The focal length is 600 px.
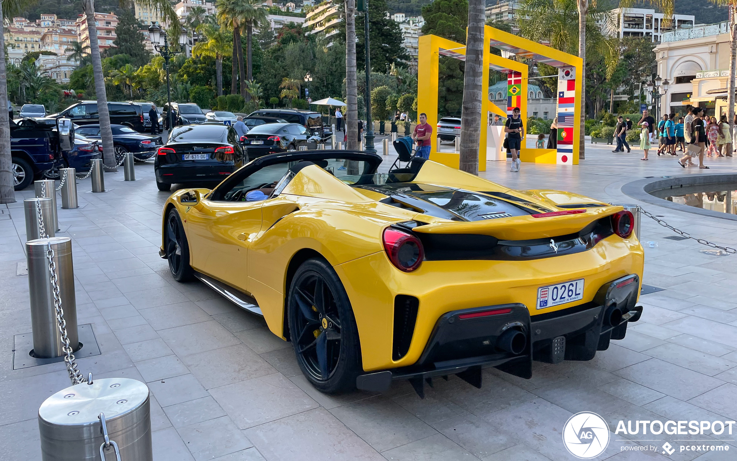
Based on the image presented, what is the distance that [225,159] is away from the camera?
12617 millimetres

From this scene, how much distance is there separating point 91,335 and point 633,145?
106 feet

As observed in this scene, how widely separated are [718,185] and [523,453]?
1577 centimetres

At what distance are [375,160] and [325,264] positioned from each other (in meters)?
1.73

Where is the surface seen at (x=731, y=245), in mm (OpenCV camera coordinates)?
(4647, 192, 7688)

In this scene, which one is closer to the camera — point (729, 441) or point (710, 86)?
point (729, 441)

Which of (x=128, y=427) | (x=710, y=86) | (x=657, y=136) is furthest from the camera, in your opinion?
(x=710, y=86)

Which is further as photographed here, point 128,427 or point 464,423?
point 464,423

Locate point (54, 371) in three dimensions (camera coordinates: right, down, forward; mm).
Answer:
(-2062, 922, 3934)

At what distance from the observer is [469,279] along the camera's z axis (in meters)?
2.93

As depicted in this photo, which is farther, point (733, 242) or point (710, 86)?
point (710, 86)

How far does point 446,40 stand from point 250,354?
665 inches

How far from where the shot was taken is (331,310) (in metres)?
3.40

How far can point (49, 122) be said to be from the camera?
21703 mm

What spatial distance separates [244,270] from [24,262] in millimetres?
4226

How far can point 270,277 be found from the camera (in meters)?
3.96

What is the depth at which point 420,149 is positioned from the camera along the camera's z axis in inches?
605

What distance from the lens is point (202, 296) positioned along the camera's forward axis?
560 centimetres

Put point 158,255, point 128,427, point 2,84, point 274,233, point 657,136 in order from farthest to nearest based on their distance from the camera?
point 657,136
point 2,84
point 158,255
point 274,233
point 128,427

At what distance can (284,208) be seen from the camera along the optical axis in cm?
404

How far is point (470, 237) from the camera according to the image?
3.00 metres

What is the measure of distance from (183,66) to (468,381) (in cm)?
7066

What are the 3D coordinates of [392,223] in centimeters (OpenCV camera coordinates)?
(12, -3, 307)
